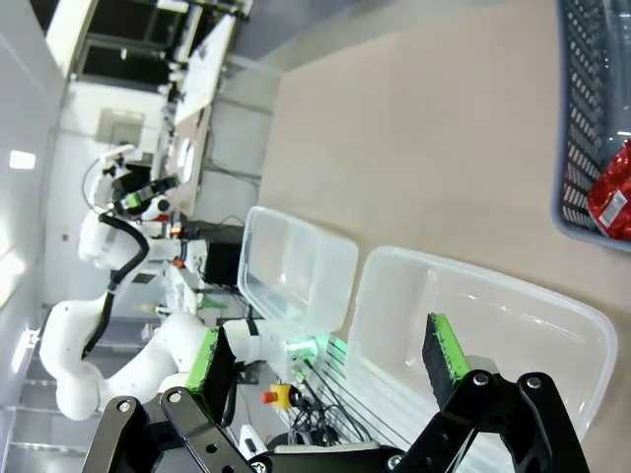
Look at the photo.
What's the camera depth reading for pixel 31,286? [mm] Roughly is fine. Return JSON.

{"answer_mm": 3973}

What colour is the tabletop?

The tabletop is light brown.

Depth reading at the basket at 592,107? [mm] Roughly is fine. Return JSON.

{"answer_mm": 260}

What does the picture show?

A robot gripper is held above a table with two empty clear plastic containers and a basket holding a shiny red package, with a white robot arm off to the side.

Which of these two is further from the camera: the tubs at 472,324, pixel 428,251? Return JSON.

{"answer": "pixel 428,251"}

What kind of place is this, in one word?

Lab

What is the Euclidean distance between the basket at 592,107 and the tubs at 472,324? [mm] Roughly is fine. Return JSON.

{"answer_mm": 300}

